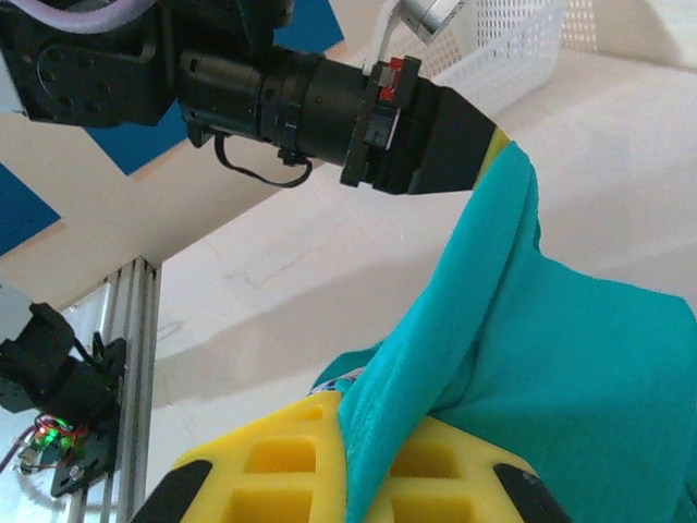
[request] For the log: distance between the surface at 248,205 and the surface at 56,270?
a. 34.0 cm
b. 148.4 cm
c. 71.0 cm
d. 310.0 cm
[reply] a. 34.0 cm
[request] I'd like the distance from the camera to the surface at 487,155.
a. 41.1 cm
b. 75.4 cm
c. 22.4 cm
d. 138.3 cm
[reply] c. 22.4 cm
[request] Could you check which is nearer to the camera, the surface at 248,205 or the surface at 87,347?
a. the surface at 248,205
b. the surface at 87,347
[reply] b. the surface at 87,347
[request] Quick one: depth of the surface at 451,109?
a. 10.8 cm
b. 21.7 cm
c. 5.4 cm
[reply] b. 21.7 cm
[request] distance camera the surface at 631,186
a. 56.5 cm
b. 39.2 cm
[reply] b. 39.2 cm
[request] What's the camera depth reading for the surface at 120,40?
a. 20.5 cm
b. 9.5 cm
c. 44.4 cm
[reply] a. 20.5 cm
